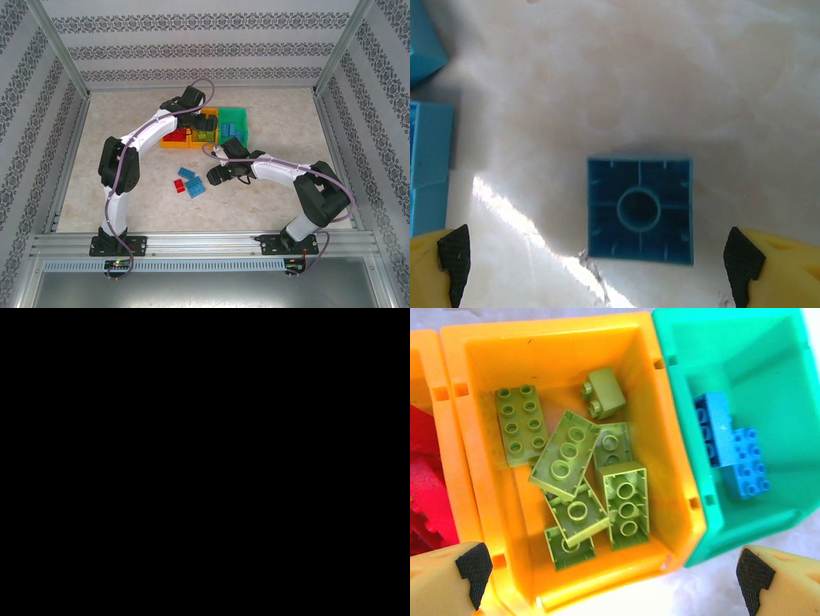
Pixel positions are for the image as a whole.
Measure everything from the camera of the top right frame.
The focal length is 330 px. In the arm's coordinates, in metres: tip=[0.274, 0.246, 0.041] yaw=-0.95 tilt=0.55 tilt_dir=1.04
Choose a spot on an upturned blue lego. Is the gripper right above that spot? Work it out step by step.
Upturned blue lego: pixel (640, 208)
Spot straight below the gripper: (603, 235)
Offset right in the picture ≈ 0.011 m
Offset up in the picture ≈ 0.007 m
Picture right, in the arm's axes = (cos(yaw), sin(yaw)) = (cos(-0.95), sin(-0.95)) = (0.582, -0.813)
Picture up, in the arm's axes = (-sin(yaw), cos(yaw)) = (0.813, 0.582)
Move = offset right × picture right + offset up × picture up = 0.011 × (0.582, -0.813) + 0.007 × (0.813, 0.582) = (0.012, -0.005) m
Goal = tip + move = (0.274, 0.246) + (0.012, -0.005) = (0.286, 0.241) m
Length of the move = √(0.012² + (-0.005)²) = 0.013 m
Lined up (within 0.02 m)? 0.013 < 0.02, so yes
